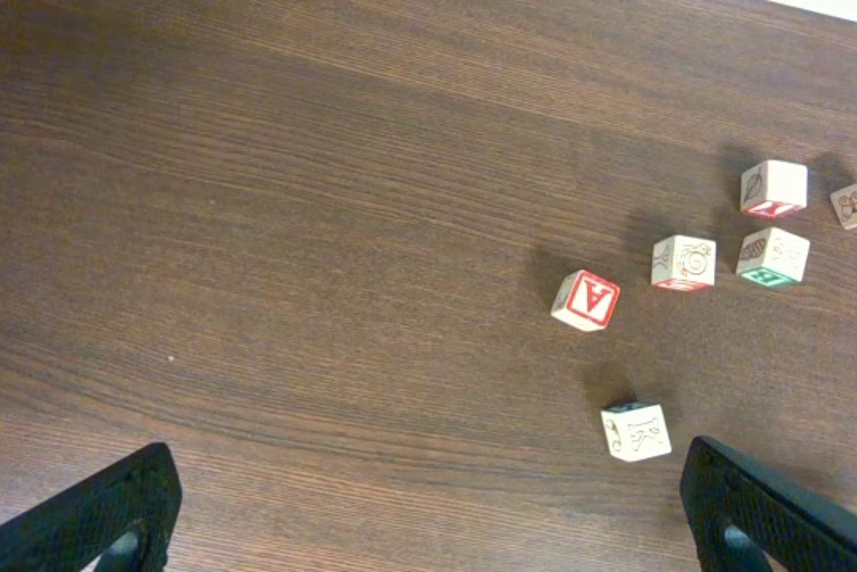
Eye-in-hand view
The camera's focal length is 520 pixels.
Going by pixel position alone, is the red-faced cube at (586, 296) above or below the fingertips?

above

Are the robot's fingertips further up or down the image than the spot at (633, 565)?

up

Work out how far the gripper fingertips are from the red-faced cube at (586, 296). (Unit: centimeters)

26.1 centimetres

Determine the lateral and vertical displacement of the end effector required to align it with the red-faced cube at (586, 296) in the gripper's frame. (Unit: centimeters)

right 9.9 centimetres, down 8.0 centimetres

